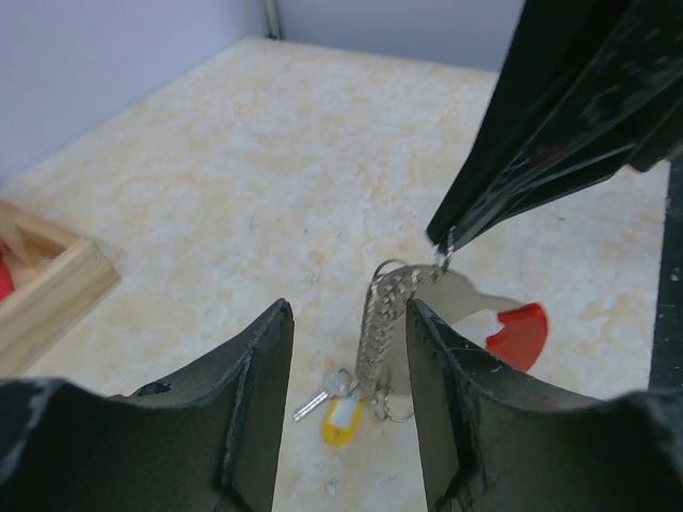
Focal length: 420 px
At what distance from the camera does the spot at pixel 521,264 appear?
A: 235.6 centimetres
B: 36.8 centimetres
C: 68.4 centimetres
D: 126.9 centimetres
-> B
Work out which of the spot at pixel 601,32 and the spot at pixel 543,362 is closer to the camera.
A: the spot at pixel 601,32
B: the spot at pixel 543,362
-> A
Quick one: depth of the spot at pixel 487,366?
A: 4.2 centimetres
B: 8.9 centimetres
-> B
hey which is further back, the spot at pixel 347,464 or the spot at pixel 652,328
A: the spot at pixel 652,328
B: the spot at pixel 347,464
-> A
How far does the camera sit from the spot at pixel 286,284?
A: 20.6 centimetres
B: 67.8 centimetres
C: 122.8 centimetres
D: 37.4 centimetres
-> D
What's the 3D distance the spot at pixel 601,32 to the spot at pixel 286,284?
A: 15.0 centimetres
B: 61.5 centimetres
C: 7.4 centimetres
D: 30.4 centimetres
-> D
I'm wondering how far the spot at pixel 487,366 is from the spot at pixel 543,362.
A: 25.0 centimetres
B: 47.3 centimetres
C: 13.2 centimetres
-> A
